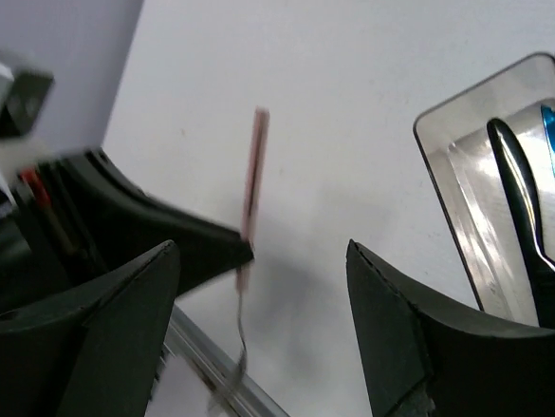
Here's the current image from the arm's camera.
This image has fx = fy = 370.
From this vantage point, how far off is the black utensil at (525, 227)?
0.231 m
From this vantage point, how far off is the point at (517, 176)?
0.238 m
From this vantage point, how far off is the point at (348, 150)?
0.329 m
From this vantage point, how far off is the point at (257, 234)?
0.388 m
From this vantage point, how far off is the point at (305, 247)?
0.344 m
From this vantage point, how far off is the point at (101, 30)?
0.667 m
